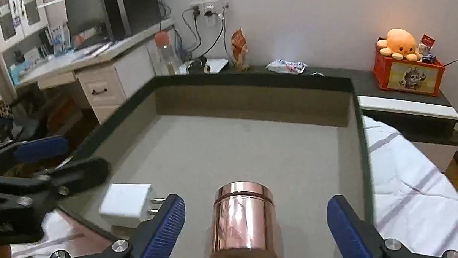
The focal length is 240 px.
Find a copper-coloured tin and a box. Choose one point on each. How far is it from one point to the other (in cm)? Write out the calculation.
Copper-coloured tin: at (243, 225), depth ≈ 14.0 cm
Box: at (259, 144), depth ≈ 26.4 cm
Gap across the image ≈ 4.9 cm
Depth gap = 26.4 − 14.0 = 12.4 cm
Straight-line distance = √(gap across the image² + depth gap²) = √(4.9² + 12.4²) = 13.3 cm
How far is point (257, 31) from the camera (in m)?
1.133
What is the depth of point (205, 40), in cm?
121.8
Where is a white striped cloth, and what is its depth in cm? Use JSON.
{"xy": [421, 201], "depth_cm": 17.3}
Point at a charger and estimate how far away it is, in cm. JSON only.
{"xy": [126, 201], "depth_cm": 18.4}
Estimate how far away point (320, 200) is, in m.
0.196
